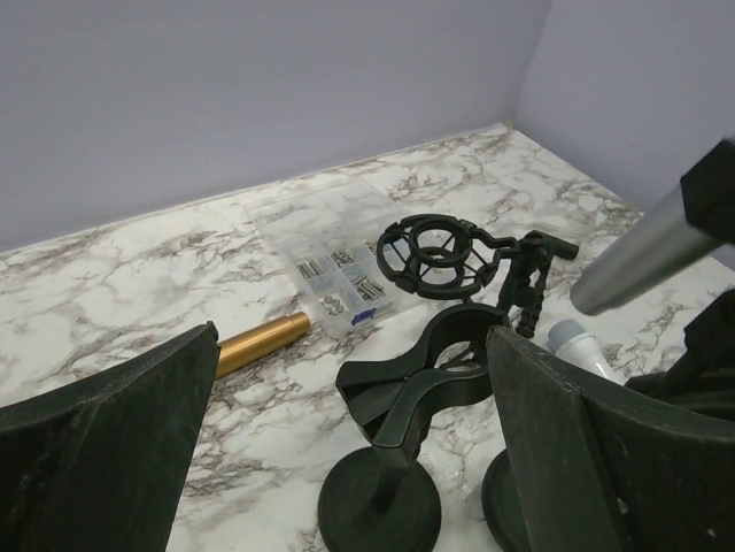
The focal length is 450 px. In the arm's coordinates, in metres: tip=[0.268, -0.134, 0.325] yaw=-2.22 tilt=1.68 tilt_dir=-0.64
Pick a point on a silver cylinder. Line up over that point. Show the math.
Silver cylinder: at (659, 246)
Where the gripper would land: below the image
Error right in the image ≈ 0.150 m
Error up in the image ≈ 0.075 m
Image right, in the arm's axes = (cos(yaw), sin(yaw)) = (cos(-2.22), sin(-2.22)) = (-0.605, -0.797)
Image up, in the arm's axes = (-sin(yaw), cos(yaw)) = (0.797, -0.605)
Move = error right × image right + error up × image up = 0.150 × (-0.605, -0.797) + 0.075 × (0.797, -0.605) = (-0.031, -0.165) m
New position = tip + move = (0.268, -0.134) + (-0.031, -0.165) = (0.237, -0.299) m
Length of the move = √((-0.031)² + (-0.165)²) = 0.168 m
Lined up before the move (within 0.02 m)? 0.168 ≥ 0.02, so no
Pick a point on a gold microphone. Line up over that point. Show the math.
Gold microphone: at (254, 344)
Where the gripper would land: below the image
Error right in the image ≈ -0.094 m
Error up in the image ≈ 0.205 m
Image right, in the arm's axes = (cos(yaw), sin(yaw)) = (cos(-2.22), sin(-2.22)) = (-0.605, -0.797)
Image up, in the arm's axes = (-sin(yaw), cos(yaw)) = (0.797, -0.605)
Move = error right × image right + error up × image up = -0.094 × (-0.605, -0.797) + 0.205 × (0.797, -0.605) = (0.220, -0.049) m
New position = tip + move = (0.268, -0.134) + (0.220, -0.049) = (0.488, -0.183) m
Length of the move = √(0.220² + (-0.049)²) = 0.225 m
Lined up before the move (within 0.02 m)? 0.225 ≥ 0.02, so no
